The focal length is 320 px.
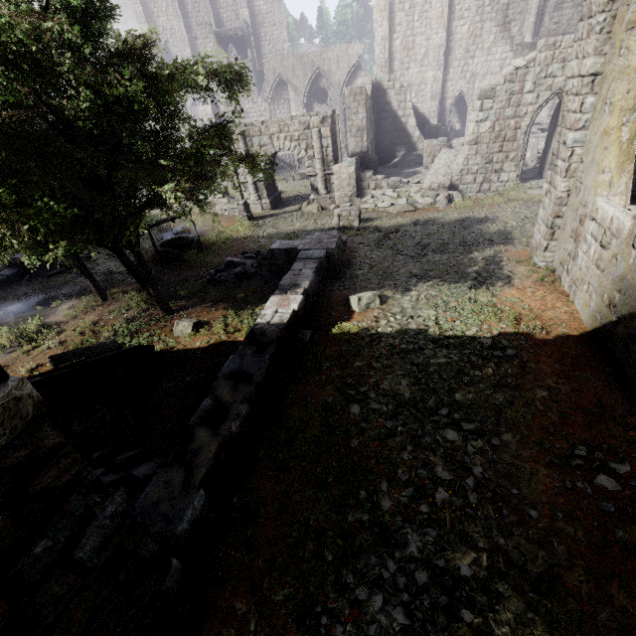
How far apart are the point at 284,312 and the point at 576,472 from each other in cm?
590

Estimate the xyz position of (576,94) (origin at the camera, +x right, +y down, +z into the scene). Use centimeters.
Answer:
(627, -541, 771)

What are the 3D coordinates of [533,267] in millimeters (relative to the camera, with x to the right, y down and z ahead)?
(6596, -1539, 9750)

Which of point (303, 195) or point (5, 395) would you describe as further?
point (303, 195)

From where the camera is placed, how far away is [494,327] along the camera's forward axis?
24.7 feet

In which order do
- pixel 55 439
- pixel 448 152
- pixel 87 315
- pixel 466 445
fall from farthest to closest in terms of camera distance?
pixel 448 152
pixel 87 315
pixel 466 445
pixel 55 439

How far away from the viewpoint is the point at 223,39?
136ft

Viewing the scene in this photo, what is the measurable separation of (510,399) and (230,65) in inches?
327

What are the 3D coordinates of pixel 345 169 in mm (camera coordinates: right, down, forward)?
(1574, -8555, 18312)

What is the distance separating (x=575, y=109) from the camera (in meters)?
7.73

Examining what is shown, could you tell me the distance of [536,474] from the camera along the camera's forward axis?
14.9 ft

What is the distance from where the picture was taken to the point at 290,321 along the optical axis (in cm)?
754

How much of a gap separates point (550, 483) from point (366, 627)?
307 cm

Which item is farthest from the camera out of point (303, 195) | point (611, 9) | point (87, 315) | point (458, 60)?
point (458, 60)

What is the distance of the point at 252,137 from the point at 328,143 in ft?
14.8

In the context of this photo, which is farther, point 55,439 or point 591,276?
point 591,276

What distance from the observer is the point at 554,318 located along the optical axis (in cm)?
746

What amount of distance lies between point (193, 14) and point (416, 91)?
119ft

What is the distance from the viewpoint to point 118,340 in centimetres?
934

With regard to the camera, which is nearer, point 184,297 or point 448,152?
point 184,297

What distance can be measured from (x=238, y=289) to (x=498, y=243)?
958 centimetres

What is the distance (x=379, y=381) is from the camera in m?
6.51

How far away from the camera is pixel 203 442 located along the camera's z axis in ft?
15.7
